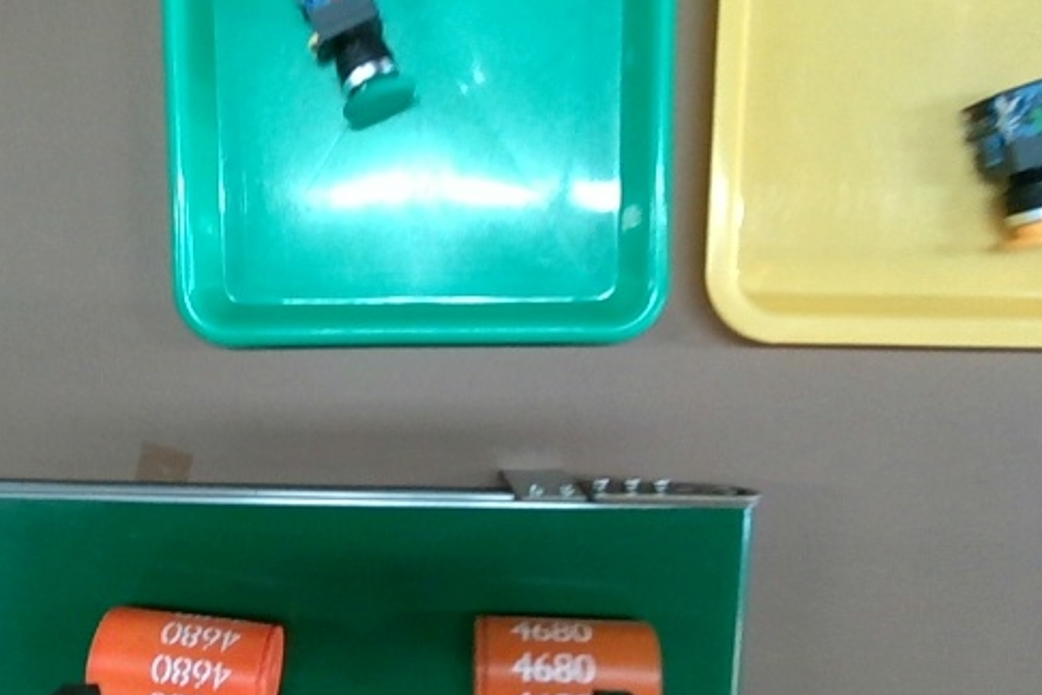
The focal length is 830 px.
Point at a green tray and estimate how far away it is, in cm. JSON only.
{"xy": [500, 213], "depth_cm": 43.9}
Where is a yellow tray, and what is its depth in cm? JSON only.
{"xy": [882, 9], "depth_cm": 41.8}
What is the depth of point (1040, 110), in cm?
39.8
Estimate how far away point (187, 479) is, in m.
0.47
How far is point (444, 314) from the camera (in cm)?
43.7
